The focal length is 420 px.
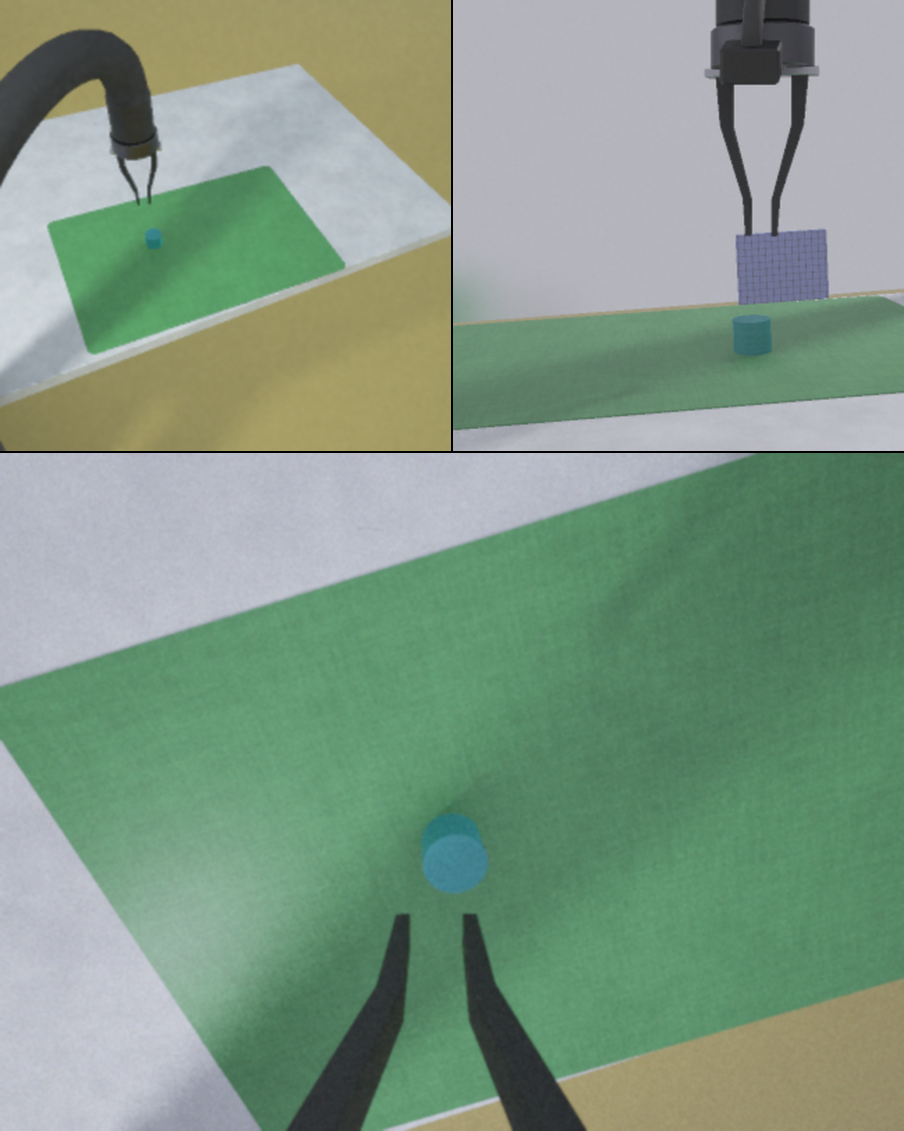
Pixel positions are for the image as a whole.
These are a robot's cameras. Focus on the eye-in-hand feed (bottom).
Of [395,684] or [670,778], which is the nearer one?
[395,684]

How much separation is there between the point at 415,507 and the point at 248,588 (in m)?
0.079

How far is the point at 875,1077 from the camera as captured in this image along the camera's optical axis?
1.589m

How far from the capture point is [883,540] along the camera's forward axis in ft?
0.645

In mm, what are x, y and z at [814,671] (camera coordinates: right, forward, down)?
(183, 214, -61)

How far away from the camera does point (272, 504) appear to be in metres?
0.173

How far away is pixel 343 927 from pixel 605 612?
0.211m

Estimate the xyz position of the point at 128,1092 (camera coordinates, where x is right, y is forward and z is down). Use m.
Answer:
(-0.203, 0.265, 0.188)

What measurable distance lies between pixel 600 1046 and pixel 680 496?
31.7 centimetres

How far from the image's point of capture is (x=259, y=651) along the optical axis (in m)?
0.189

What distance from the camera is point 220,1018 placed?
25.2 cm

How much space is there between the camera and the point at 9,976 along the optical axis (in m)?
0.232

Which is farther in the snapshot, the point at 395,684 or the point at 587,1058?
the point at 587,1058

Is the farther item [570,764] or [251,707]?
[570,764]

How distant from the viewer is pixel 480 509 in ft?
0.590

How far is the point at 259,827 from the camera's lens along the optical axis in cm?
21.6

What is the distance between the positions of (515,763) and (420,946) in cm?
12.1
